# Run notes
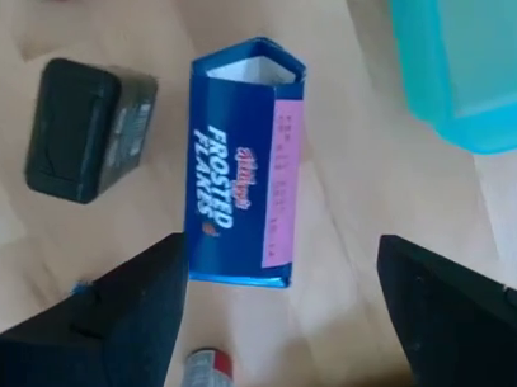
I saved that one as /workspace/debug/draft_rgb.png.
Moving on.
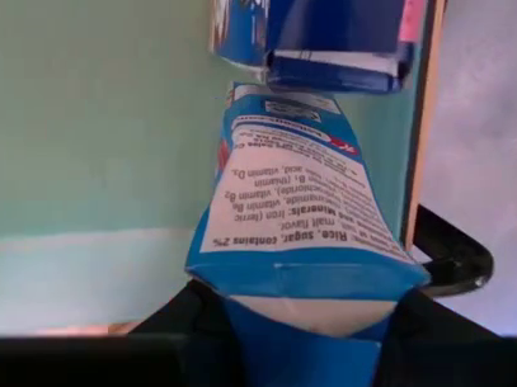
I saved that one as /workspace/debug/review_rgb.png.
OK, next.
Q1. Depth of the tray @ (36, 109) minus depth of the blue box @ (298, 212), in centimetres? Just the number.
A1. 12.2

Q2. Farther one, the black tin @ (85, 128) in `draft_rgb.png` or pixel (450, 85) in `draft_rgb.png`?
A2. pixel (450, 85) in `draft_rgb.png`

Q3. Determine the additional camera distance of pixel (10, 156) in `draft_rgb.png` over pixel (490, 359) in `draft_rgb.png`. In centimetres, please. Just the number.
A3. 18.3

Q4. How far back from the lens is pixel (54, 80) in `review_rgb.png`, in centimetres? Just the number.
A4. 19.6

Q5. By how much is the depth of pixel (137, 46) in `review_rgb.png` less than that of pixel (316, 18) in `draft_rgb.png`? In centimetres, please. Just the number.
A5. 3.8

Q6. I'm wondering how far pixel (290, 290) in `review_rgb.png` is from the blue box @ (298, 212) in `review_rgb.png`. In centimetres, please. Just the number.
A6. 1.6

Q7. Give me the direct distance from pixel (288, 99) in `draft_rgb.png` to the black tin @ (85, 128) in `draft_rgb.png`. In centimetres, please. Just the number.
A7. 9.0

